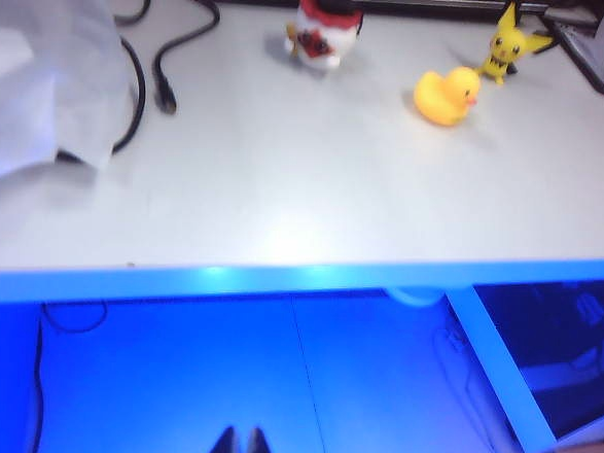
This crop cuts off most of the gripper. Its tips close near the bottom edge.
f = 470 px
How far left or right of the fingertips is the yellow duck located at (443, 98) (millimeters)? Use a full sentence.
To be in line with the yellow duck located at (443, 98), the fingertips should slide 130 millimeters to the right.

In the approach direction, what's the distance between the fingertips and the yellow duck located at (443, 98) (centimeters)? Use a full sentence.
Along the gripper's pointing direction, the yellow duck located at (443, 98) lies ahead of the fingertips by 32.5 centimeters.

